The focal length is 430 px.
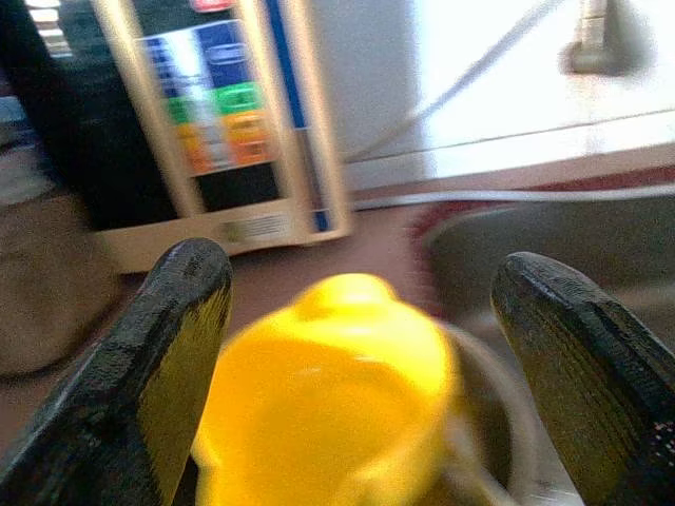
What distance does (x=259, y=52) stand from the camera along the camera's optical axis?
0.298 metres

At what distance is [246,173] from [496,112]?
11.71 inches

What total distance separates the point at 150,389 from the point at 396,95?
1.493ft

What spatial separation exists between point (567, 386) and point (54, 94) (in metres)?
0.369

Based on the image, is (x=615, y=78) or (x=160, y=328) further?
(x=615, y=78)

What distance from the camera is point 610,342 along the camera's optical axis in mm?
66

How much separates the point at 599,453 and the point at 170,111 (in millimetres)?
326

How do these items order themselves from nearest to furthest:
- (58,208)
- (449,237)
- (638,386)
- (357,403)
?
(638,386) → (357,403) → (58,208) → (449,237)

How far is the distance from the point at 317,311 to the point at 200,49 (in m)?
0.202

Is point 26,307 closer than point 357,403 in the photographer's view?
No

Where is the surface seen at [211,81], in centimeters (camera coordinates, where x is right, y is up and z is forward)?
(-9.2, 12.2, 30.5)

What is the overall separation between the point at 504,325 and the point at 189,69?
288 mm

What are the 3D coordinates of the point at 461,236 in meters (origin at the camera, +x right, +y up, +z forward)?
(0.123, 0.016, 0.433)

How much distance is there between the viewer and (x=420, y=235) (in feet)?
1.328

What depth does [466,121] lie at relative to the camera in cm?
47.8

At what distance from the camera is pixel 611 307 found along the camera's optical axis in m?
0.071

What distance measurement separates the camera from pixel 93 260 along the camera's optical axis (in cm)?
33.8

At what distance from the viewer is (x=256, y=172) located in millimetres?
336

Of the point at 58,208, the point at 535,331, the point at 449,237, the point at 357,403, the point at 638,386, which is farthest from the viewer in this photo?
the point at 449,237

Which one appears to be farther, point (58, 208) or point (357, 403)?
point (58, 208)

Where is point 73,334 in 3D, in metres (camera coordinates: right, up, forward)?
(-0.195, -0.060, 0.311)

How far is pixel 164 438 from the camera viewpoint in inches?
2.59

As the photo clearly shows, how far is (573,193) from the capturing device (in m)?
0.421
